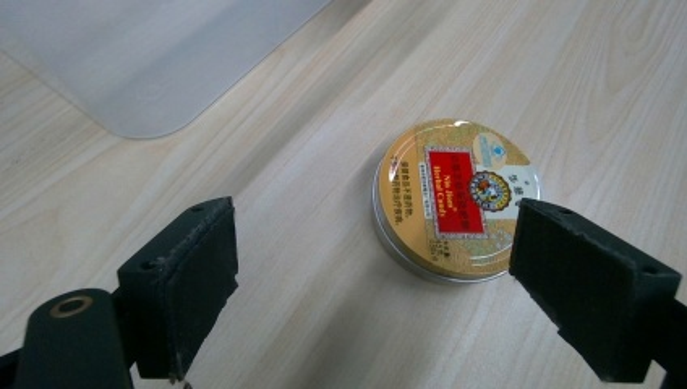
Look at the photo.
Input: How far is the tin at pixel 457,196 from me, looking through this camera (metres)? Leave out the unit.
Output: 0.142
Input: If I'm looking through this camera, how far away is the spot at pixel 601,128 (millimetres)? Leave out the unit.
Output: 193
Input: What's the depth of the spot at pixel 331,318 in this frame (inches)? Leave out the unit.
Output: 5.6
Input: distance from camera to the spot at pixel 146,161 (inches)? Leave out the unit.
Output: 6.4
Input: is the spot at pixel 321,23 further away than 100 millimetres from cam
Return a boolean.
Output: True
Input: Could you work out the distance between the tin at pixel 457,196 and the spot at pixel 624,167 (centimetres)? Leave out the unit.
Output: 11.2
